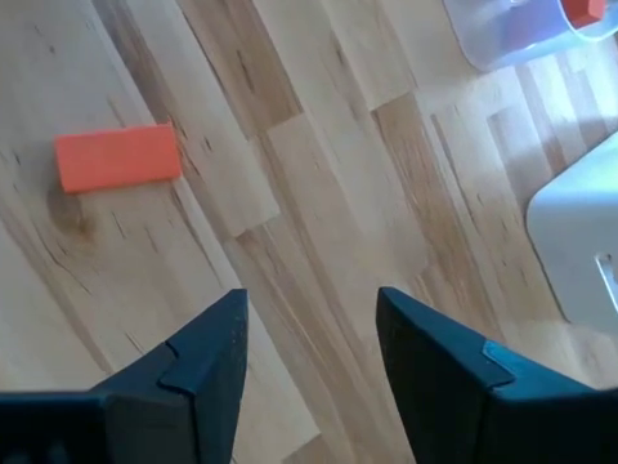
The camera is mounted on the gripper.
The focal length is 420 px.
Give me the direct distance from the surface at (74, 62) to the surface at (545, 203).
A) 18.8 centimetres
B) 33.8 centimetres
B) 33.8 centimetres
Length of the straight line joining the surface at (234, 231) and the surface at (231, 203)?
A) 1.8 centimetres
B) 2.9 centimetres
A) 1.8 centimetres
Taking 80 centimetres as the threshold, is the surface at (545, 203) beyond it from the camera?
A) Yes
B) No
B) No
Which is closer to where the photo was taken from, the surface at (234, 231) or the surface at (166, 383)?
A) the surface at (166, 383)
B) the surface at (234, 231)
A) the surface at (166, 383)
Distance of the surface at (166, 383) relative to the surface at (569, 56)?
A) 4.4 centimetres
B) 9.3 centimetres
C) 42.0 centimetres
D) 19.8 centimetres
C) 42.0 centimetres
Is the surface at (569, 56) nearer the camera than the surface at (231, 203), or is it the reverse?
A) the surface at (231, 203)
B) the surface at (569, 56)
A) the surface at (231, 203)
